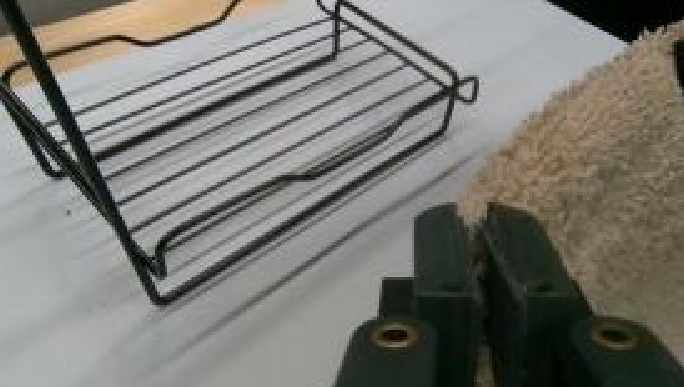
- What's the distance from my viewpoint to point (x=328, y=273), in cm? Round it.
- 27 cm
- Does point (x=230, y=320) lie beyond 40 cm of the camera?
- No
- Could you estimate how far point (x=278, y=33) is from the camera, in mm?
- 421 mm
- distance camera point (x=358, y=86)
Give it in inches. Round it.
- 15 in
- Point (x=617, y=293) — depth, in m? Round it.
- 0.15 m
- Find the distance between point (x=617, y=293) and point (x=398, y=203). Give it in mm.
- 160 mm
